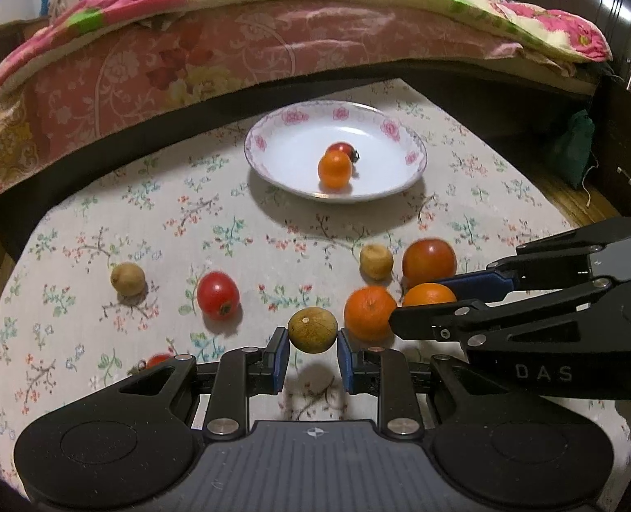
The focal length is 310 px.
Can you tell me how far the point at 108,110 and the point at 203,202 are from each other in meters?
0.175

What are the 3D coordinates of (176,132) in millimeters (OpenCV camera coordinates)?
(-170, -153, 326)

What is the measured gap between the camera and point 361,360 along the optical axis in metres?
0.111

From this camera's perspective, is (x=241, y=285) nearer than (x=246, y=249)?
Yes

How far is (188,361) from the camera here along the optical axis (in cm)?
9.5

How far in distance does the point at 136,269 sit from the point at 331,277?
6.04 inches

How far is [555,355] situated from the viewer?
0.063 m

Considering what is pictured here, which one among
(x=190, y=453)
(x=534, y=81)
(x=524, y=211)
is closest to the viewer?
(x=190, y=453)

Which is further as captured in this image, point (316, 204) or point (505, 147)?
point (505, 147)

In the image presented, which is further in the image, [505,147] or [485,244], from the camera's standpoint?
[505,147]

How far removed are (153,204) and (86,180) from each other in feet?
0.423

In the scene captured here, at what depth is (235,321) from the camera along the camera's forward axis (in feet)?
0.681

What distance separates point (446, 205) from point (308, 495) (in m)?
0.294

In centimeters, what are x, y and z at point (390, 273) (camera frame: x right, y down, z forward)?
(5.9, 1.4, 23.8)

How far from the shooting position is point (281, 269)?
0.236 metres

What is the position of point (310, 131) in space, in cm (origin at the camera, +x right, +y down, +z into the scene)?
(-0.6, -14.8, 34.4)

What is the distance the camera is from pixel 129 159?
0.315 metres

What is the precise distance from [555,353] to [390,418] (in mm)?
51

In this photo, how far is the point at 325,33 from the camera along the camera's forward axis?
320 millimetres

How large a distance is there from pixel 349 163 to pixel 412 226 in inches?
3.23

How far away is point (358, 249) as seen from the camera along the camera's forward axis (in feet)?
0.828

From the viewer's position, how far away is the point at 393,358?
100 mm

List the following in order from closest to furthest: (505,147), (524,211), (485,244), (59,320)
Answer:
(59,320), (485,244), (524,211), (505,147)
